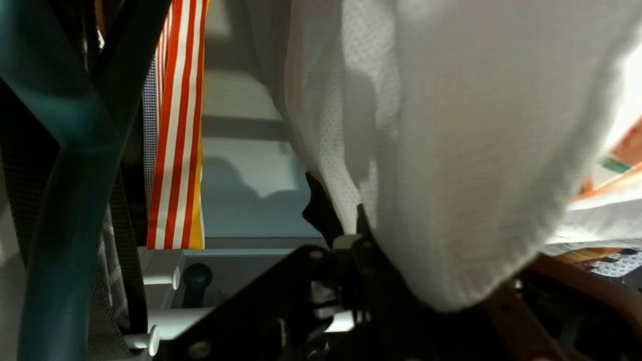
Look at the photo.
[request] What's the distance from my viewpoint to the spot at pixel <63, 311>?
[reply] around 11.6 cm
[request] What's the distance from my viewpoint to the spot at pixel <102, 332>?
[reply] around 19.3 cm
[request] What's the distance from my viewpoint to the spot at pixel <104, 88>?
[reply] around 13.7 cm
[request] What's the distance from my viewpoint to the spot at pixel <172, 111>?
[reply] around 29.5 cm
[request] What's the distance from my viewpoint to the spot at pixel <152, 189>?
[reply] around 30.9 cm
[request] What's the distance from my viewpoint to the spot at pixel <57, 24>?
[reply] around 9.8 cm
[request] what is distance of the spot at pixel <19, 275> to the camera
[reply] around 21.2 cm
